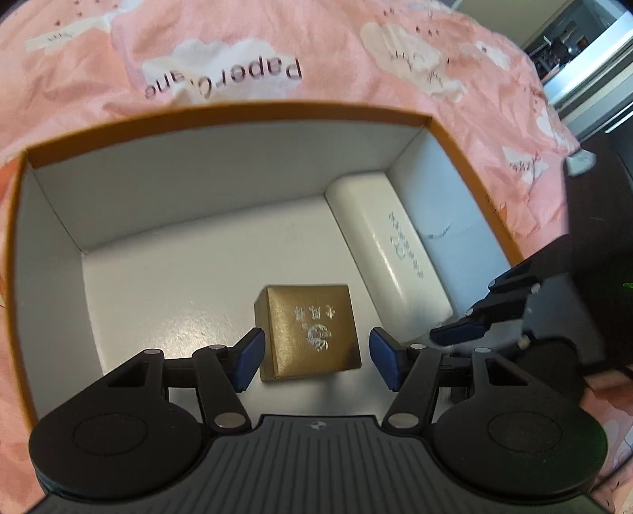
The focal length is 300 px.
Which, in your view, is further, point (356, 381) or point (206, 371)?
point (356, 381)

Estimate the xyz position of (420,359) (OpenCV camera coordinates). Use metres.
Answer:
(0.034, 0.032, 0.089)

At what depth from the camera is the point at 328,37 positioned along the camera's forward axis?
21.8cm

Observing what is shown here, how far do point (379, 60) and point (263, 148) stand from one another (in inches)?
8.95

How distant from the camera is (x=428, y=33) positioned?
33.3 cm

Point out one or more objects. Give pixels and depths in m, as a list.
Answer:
- open orange-rimmed carton (237,113): 0.128 m
- small gold cube box (309,331): 0.149 m
- long white case (389,252): 0.218 m
- pink printed bedsheet (277,51): 0.201 m

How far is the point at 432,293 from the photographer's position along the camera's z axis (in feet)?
0.71

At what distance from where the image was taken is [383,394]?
0.20m

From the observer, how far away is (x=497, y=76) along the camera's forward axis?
1.423 feet

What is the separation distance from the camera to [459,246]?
0.21 m

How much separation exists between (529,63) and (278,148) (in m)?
0.90

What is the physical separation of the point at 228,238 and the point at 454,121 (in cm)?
29.3

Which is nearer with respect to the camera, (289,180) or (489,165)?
(289,180)

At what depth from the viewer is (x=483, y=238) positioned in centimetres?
18.9

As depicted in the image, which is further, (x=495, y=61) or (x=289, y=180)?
(x=495, y=61)

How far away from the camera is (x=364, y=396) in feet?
0.64

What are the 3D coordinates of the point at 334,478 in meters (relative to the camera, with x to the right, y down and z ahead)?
(0.003, 0.040, 0.043)

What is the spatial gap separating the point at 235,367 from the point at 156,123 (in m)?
0.11
